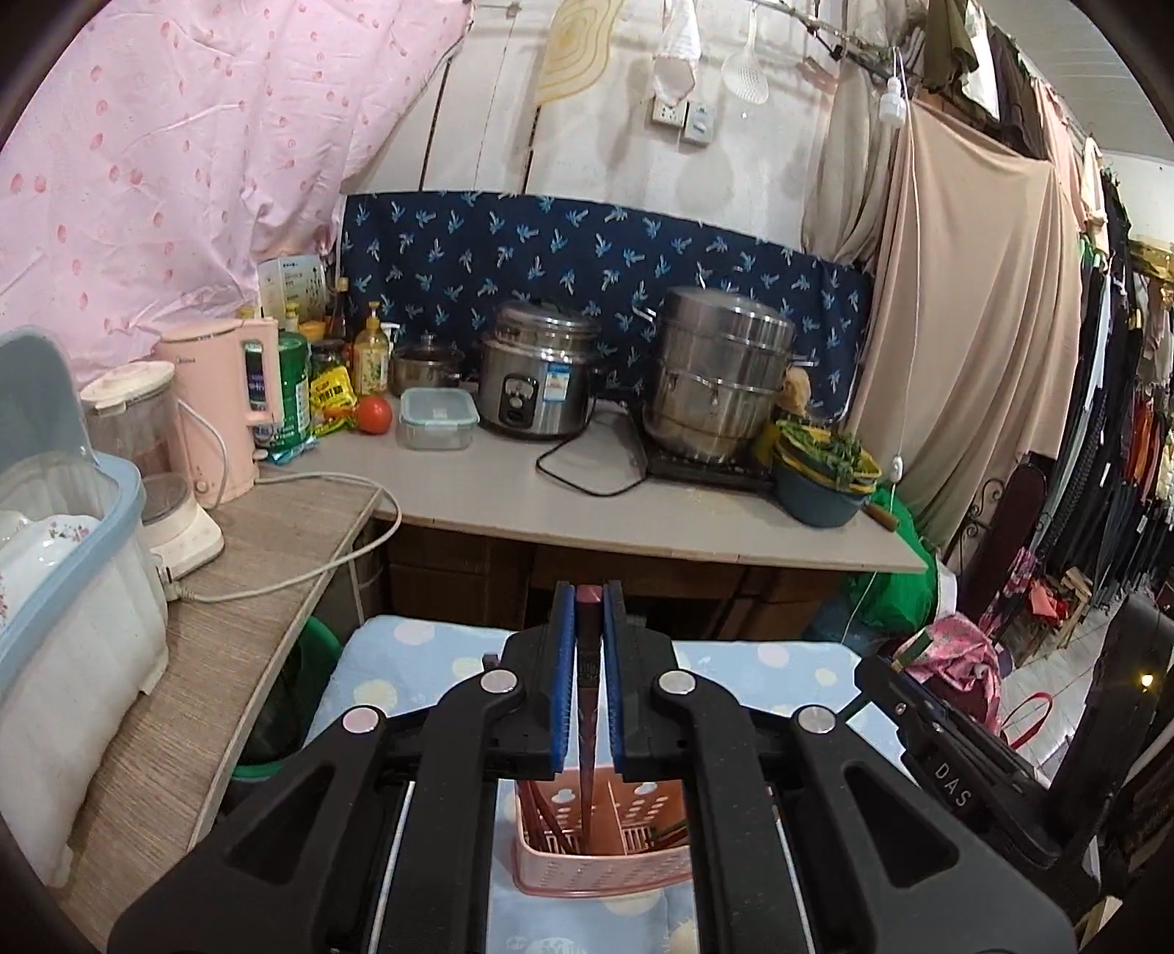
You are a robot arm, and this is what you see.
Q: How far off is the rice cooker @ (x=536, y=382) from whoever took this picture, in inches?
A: ~33.8 inches
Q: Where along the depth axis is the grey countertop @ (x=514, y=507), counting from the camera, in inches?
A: ~27.6 inches
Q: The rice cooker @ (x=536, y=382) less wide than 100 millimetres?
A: Nope
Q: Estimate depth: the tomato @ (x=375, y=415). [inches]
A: ~31.9 inches
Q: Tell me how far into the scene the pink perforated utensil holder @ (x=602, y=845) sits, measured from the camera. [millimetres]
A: ~248 millimetres
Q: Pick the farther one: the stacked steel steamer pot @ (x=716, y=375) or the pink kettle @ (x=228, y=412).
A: The stacked steel steamer pot
